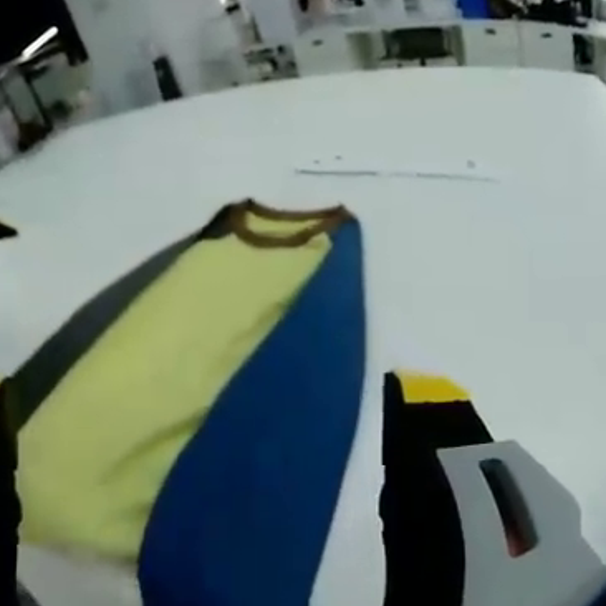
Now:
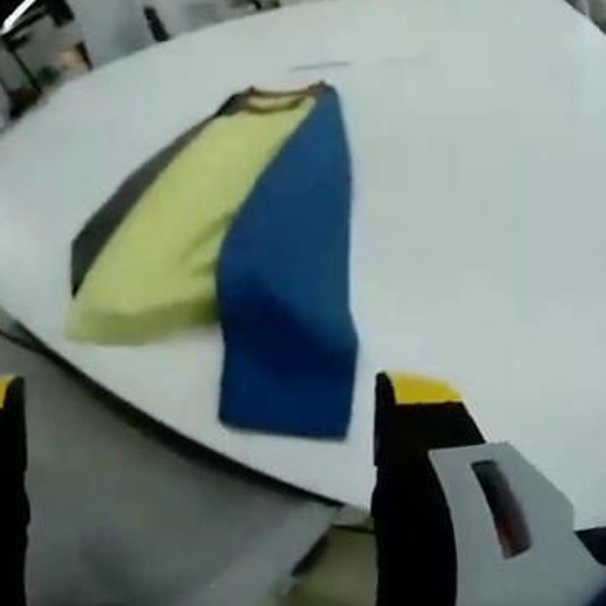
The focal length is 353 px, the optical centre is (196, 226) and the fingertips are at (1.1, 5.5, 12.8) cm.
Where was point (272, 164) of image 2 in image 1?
[264, 341]
